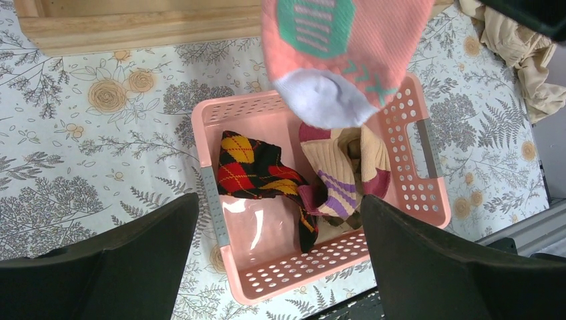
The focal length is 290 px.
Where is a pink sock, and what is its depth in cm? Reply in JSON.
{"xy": [340, 43], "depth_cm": 16.1}
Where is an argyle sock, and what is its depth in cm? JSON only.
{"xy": [254, 177], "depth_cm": 34.0}
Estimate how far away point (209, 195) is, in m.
0.279
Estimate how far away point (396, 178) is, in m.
0.440
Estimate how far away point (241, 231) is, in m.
0.364
